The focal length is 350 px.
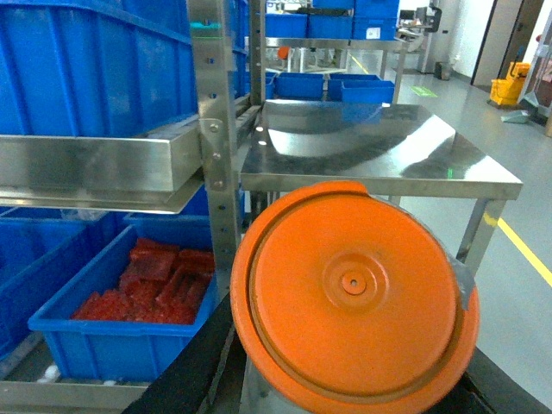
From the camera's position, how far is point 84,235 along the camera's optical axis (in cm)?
108.7

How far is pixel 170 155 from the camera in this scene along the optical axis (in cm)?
43.8

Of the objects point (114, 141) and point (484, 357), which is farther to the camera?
point (114, 141)

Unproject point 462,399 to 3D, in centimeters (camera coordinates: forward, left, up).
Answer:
(6.3, -3.3, -3.4)

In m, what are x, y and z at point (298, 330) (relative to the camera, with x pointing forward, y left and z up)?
(0.065, -0.003, -0.022)

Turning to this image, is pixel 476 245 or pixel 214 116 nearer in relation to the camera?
pixel 214 116

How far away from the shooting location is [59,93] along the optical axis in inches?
16.42

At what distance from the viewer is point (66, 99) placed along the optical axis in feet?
1.35

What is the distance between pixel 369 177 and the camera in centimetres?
67.3

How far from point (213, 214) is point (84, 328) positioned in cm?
35.3

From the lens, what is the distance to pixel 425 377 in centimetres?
6.2

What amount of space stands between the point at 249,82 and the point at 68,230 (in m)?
0.75

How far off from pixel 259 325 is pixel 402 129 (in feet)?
3.16

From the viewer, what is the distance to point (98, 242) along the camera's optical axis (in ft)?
3.84

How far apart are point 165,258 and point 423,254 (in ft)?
3.41

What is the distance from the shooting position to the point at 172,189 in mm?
452

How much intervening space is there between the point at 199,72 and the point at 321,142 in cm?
39.8

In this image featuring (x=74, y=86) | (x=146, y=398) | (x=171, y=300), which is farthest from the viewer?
(x=171, y=300)

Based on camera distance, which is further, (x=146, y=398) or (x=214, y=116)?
(x=214, y=116)

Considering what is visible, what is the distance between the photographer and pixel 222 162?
57.4 cm

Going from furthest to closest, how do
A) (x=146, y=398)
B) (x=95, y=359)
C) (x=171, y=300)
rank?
(x=171, y=300), (x=95, y=359), (x=146, y=398)

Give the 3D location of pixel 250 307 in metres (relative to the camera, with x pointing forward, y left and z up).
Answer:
(0.065, 0.006, -0.017)
